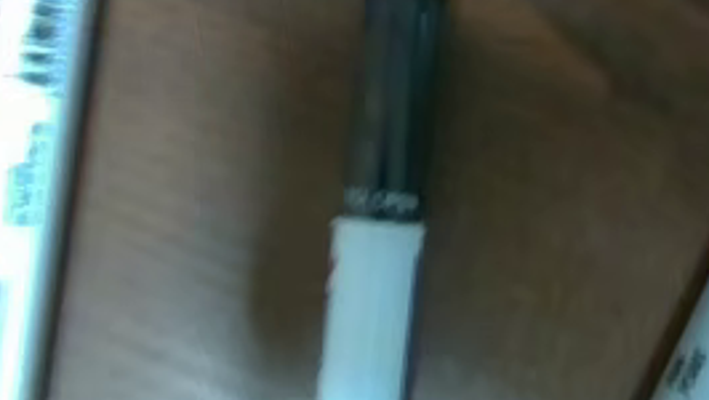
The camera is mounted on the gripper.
Q: dist point (502, 342) to the dark-capped marker at pixel (371, 388)?
A: approx. 2.7 centimeters
Q: Measure how far point (307, 25) and point (155, 22) are from each other.
A: approx. 2.8 centimeters
